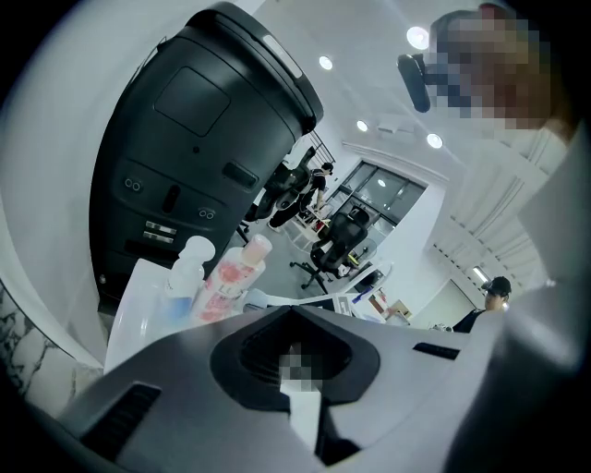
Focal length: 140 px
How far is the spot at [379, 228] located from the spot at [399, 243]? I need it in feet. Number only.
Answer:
3.2
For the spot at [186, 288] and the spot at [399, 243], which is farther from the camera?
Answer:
spot at [399, 243]
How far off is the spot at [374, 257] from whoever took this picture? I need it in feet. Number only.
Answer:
13.5
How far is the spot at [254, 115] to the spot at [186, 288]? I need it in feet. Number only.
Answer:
1.4
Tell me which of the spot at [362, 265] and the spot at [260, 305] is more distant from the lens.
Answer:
spot at [362, 265]
